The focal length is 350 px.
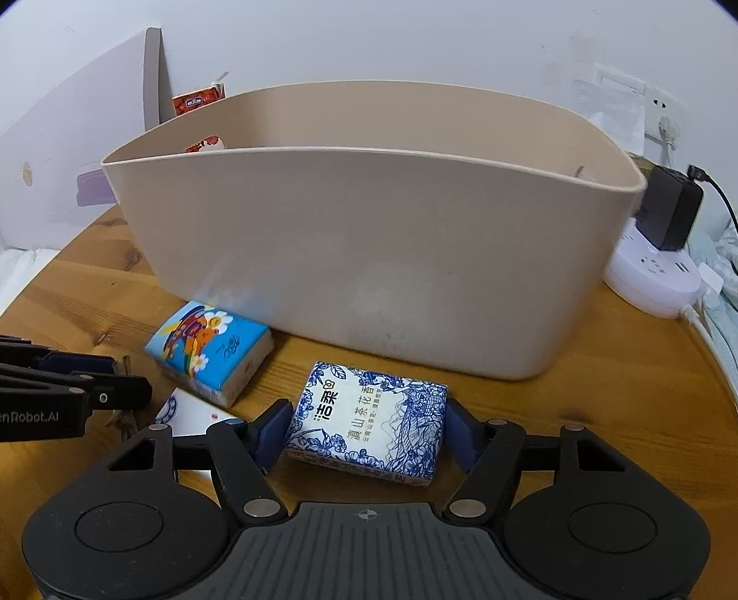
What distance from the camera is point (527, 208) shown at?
0.312 ft

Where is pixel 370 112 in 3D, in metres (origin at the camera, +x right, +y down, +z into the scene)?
(0.002, -0.162, 0.271)

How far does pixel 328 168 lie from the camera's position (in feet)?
0.341

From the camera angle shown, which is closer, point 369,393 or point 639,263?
point 369,393

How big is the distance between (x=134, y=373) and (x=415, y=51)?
0.534 meters

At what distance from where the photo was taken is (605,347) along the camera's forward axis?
0.185 metres

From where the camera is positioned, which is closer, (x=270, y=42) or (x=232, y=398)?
(x=232, y=398)

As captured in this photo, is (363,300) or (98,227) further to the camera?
(98,227)

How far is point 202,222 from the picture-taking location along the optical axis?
14.2cm

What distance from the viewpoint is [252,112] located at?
282mm

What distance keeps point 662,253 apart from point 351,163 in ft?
0.912

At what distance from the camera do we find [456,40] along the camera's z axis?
1.305 feet

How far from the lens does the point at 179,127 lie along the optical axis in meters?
0.221

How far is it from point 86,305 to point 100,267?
0.206 feet

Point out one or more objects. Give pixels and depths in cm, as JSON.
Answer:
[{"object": "bin", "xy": [370, 258], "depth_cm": 12.8}, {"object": "blue-and-white tissue pack", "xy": [368, 424], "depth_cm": 11.9}]

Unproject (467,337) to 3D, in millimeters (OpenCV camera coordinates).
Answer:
(42, 16, 146)

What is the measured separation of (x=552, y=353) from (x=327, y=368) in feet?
0.346

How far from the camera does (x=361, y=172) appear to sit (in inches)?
4.02
